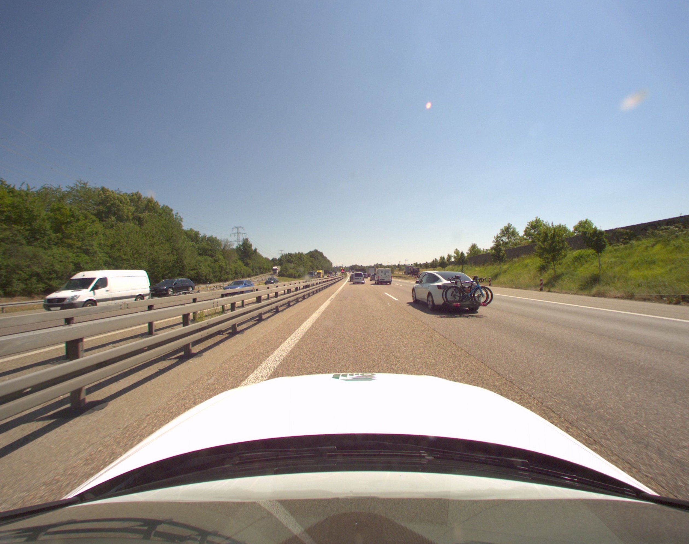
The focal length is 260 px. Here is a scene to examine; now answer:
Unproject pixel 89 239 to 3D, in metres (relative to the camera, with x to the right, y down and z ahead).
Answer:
(-33.50, -4.17, 35.64)

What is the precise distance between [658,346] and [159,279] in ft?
89.9

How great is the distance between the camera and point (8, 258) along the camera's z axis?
84.1ft

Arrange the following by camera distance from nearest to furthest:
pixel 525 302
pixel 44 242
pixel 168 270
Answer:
pixel 525 302 → pixel 44 242 → pixel 168 270

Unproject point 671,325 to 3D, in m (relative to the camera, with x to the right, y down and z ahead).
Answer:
(9.07, 1.47, 7.11)

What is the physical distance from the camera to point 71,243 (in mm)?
33141

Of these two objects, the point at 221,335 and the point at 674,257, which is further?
the point at 674,257

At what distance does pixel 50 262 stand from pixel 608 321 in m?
44.9

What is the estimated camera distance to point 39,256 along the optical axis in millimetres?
28430

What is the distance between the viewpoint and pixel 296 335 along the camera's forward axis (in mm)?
6745

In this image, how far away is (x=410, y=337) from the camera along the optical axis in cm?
637

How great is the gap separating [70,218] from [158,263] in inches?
480

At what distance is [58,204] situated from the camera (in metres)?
33.8

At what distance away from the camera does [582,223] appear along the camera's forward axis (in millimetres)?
60634

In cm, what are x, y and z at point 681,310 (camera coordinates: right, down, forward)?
(1291, 147, 984)

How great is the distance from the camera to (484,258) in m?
56.4

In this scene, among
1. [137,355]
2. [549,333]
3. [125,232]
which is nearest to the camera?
[137,355]

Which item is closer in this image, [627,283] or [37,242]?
[627,283]

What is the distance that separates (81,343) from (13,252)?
37.2 m

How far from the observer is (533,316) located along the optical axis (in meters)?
9.03

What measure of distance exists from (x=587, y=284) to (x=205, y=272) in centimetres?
6751

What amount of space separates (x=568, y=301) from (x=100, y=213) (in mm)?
65482

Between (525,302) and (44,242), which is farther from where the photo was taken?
(44,242)
